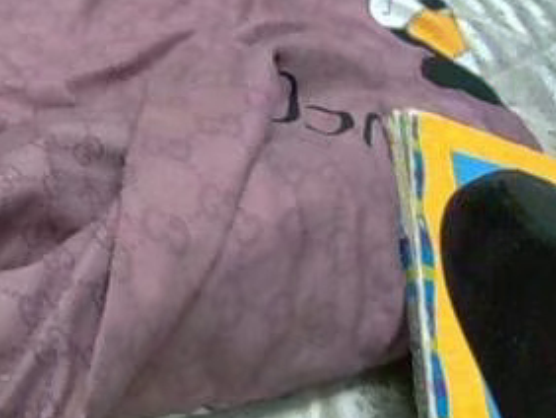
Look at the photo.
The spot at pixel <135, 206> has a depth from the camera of 8.8 inches.
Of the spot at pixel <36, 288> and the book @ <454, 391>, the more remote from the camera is the book @ <454, 391>.
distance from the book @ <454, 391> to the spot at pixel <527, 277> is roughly 7.3 inches
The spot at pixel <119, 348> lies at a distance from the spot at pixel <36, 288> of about 1.0 inches.
